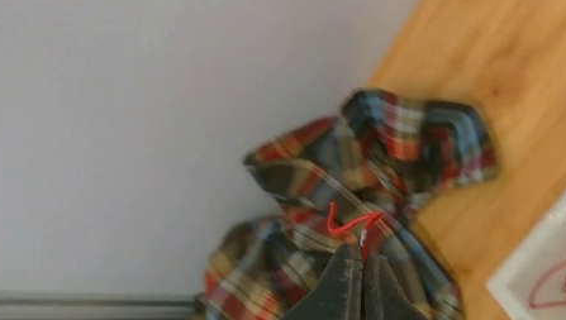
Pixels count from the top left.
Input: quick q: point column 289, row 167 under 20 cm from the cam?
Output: nope
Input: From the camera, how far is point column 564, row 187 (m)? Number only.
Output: 0.392
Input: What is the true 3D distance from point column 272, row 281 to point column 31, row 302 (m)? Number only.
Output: 0.275
